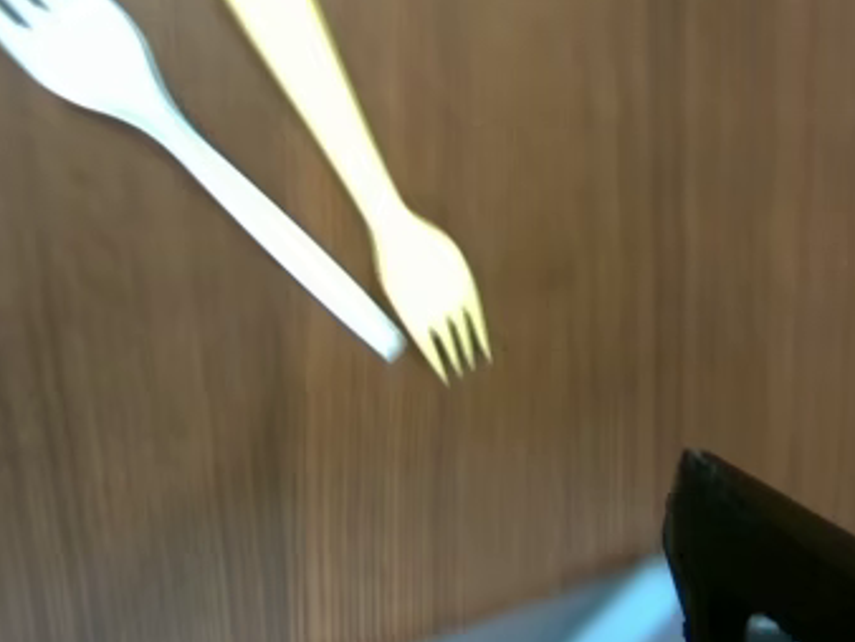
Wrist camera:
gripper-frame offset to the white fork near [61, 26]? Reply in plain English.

Using the gripper's own axes, the move from the fingertips to the white fork near [61, 26] is 6.1 cm to the left, 2.1 cm up and 13.4 cm forward.

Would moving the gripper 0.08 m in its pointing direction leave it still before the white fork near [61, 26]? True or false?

true

